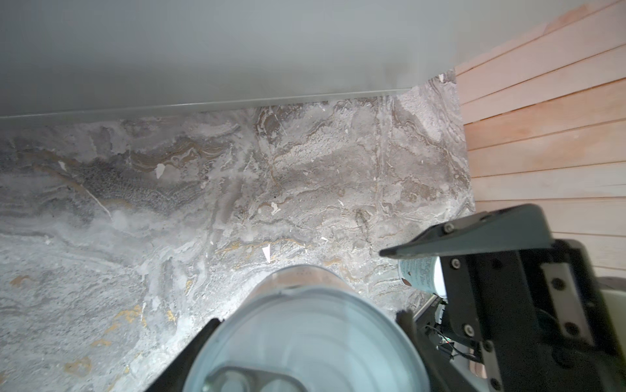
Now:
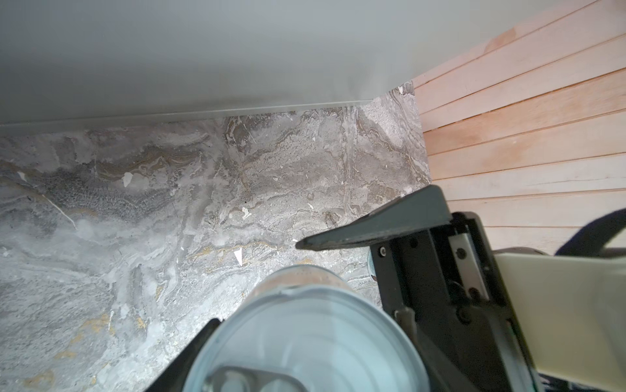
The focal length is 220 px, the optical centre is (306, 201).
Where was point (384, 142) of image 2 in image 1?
[421, 135]
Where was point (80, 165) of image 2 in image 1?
[116, 155]
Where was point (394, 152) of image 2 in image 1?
[431, 147]
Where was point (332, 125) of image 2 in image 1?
[366, 116]
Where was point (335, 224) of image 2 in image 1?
[366, 223]
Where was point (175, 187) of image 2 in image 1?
[206, 180]
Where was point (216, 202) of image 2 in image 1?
[246, 196]
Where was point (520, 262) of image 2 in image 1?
moved
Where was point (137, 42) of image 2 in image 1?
[173, 19]
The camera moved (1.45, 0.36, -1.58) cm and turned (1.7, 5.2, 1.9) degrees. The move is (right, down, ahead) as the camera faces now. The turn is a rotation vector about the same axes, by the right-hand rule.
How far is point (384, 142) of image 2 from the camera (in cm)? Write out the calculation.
In image 1: (421, 135)
Lens distortion: small
With the camera's turn undone = (421, 135) rotated by (-1.7, -5.2, -1.9) degrees = (394, 141)
Shift in x = 394 − 384 = 10 px
Pixels from centre = 394 − 306 = 88 px
Depth = (focal length × move right − pixels from centre × move ahead) ÷ shift = (220 × 1.45 − 88 × (-1.58)) ÷ 10 = (319 − (-139.04)) ÷ 10 = 458.04 ÷ 10 = 45.8 cm
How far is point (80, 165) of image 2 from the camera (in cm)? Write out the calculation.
In image 1: (116, 155)
Lens distortion: small
With the camera's turn undone = (116, 155) rotated by (-1.7, -5.2, -1.9) degrees = (78, 165)
Shift in x = 78 − 80 = -2 px, too small to triangulate
Estimated depth ≈ 18.5 cm
